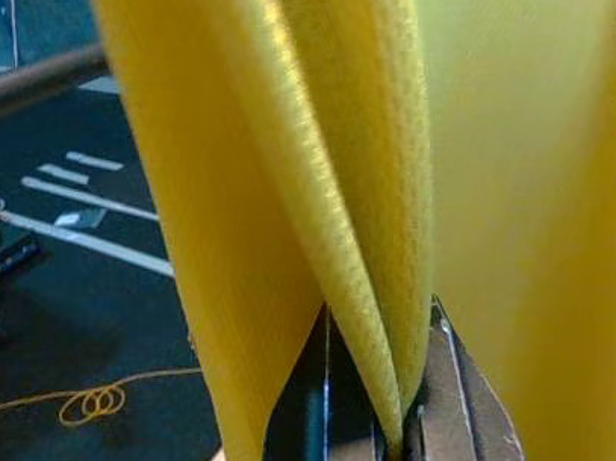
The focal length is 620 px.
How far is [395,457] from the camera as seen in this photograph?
71 millimetres

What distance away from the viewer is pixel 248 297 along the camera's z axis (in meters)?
0.091

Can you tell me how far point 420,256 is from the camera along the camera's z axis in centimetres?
7.1

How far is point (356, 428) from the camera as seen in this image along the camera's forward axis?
6.9cm

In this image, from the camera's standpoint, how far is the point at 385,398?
2.80 inches

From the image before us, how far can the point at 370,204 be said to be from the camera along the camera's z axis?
0.068m

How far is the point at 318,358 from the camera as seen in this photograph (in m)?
0.074

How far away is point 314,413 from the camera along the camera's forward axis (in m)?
0.070

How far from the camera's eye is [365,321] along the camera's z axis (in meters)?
0.070
